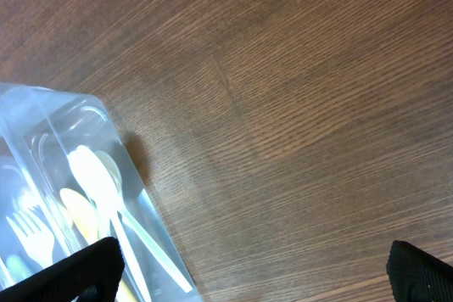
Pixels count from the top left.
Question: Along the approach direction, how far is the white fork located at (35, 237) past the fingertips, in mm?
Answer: 169

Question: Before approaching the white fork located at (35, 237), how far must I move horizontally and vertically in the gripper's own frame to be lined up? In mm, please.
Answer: left: 252 / down: 147

